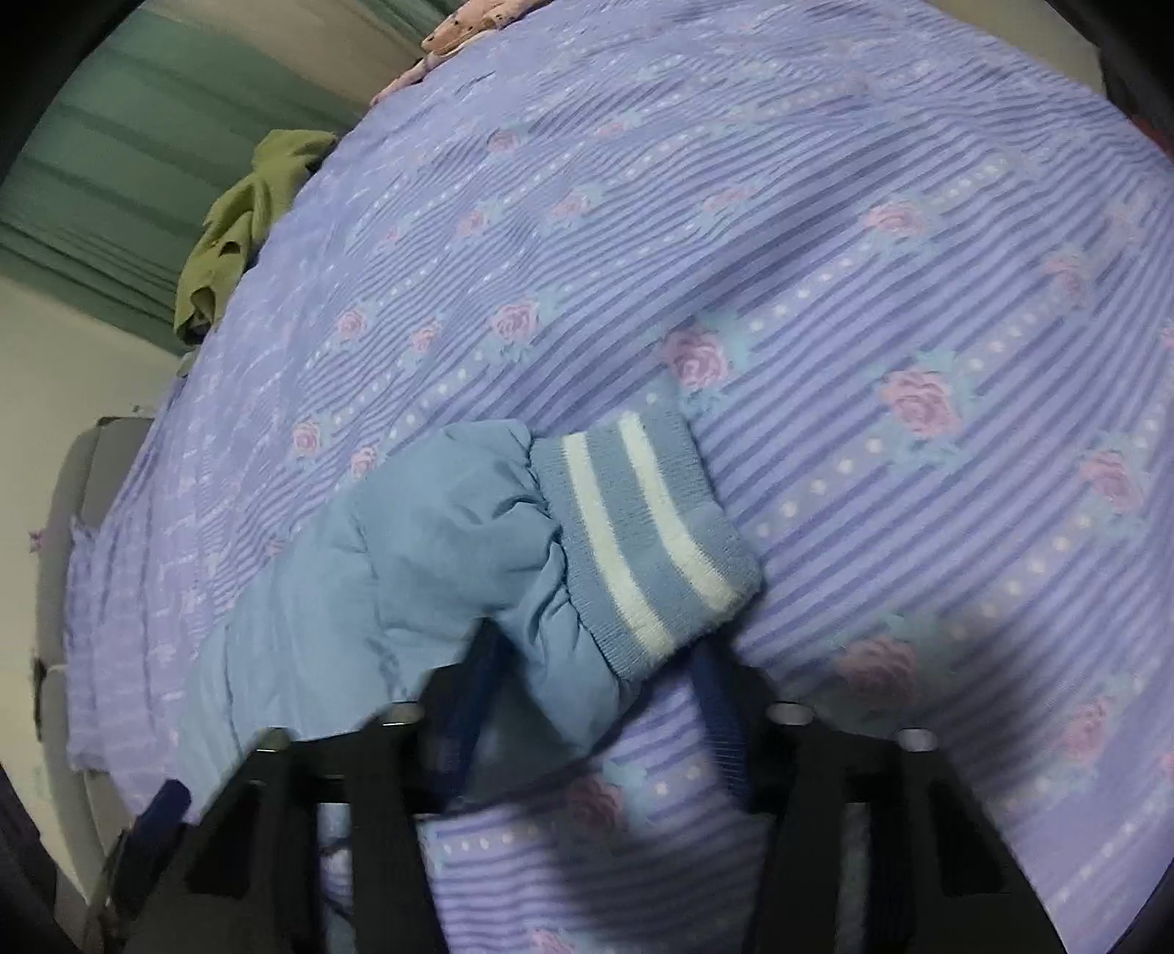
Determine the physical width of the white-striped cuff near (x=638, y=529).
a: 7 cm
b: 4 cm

b

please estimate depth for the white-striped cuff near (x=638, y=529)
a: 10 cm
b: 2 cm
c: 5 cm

a

